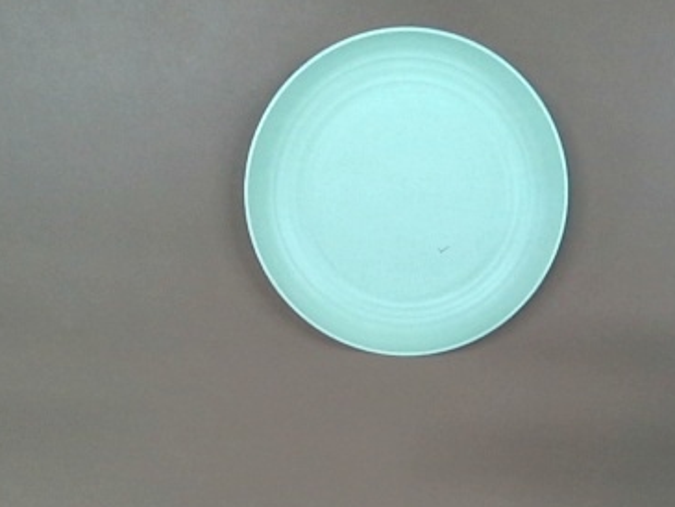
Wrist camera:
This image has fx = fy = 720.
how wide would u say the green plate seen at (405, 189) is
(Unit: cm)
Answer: 22.9
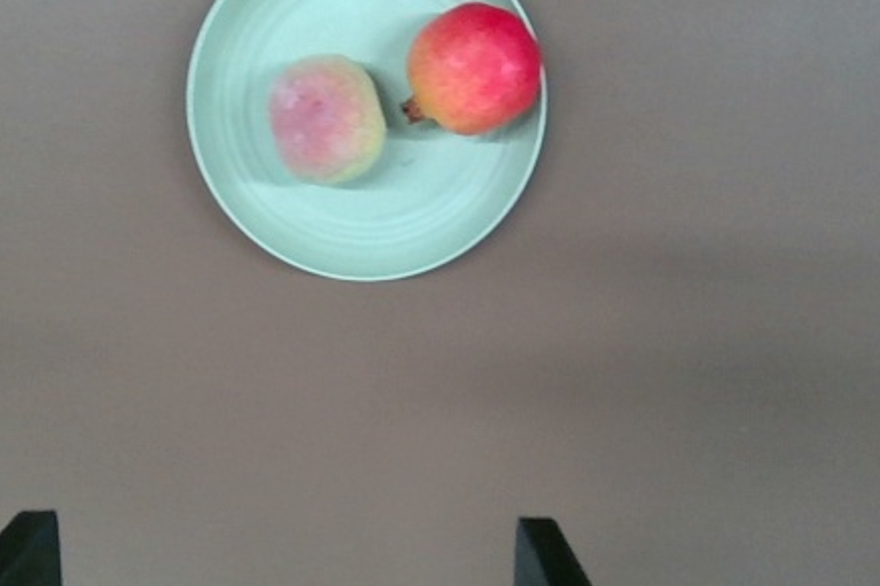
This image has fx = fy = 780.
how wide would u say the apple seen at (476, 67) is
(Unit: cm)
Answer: 7.7
